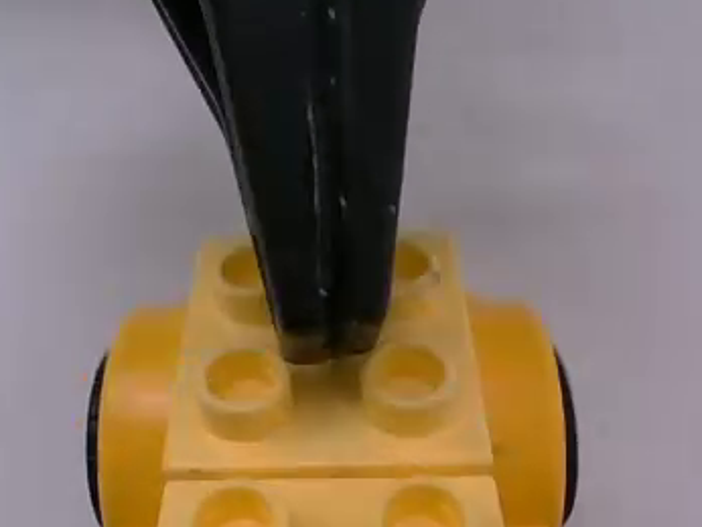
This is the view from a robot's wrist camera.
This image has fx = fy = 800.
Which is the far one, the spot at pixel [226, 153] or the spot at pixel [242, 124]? spot at pixel [226, 153]
